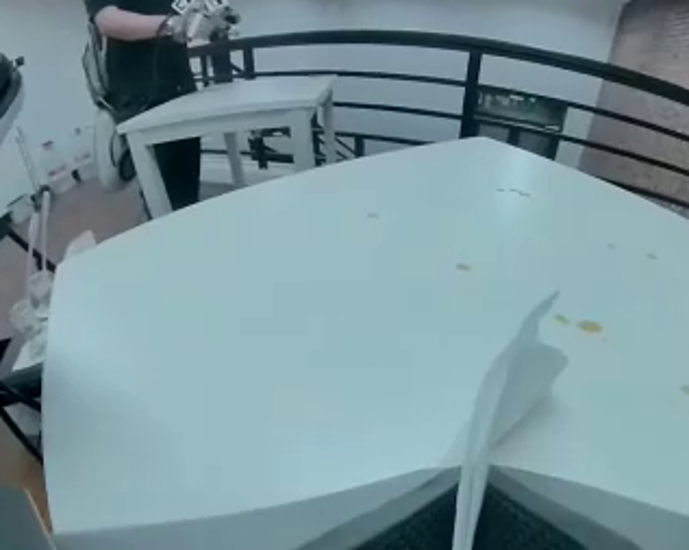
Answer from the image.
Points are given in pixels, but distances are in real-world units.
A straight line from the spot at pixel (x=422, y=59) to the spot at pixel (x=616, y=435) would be 4.95 meters long.
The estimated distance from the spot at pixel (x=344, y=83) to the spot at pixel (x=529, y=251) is 4.60 meters.
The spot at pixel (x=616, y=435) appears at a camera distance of 0.10 meters.
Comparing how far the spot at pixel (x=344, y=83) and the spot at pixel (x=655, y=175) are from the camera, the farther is the spot at pixel (x=344, y=83).
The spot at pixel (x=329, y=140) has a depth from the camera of 1.62 meters.
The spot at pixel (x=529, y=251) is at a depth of 0.22 meters.
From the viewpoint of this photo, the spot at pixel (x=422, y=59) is 3.98 meters away.
